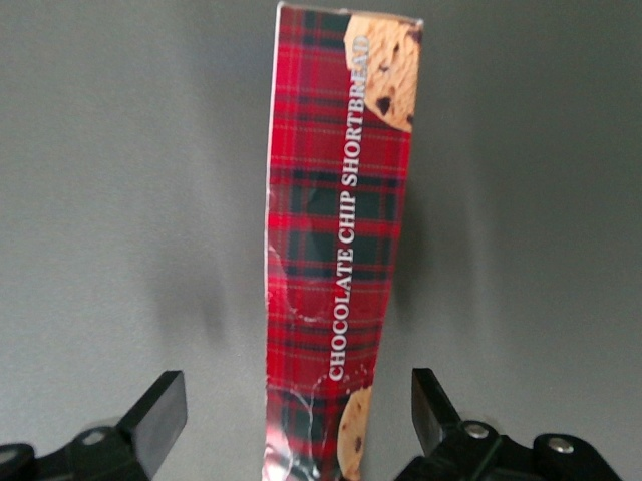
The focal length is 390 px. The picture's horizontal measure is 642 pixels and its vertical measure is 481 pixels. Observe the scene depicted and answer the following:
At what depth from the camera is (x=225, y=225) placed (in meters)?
0.185

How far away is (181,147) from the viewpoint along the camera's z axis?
0.179 m

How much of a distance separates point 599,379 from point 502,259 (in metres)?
0.094

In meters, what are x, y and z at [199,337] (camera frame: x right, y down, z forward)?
(-0.061, 0.045, 0.190)

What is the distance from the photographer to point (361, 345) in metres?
0.110

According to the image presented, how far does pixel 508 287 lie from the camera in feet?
0.675

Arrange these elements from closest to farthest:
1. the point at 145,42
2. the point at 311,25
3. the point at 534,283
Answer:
1. the point at 311,25
2. the point at 145,42
3. the point at 534,283

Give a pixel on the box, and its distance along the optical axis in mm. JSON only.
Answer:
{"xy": [336, 252], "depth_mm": 105}

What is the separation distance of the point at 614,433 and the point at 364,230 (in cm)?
22.6

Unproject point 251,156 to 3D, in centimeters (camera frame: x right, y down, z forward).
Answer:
(-3.4, -4.2, 18.3)

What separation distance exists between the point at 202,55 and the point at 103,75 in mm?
44

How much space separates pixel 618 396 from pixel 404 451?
12.7cm

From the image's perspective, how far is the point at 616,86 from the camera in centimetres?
19.9

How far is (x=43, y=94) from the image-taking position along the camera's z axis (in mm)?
170

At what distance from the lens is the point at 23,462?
0.095m

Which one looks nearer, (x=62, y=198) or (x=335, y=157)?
(x=335, y=157)

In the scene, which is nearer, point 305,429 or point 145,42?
point 305,429

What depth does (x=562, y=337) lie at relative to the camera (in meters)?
0.213
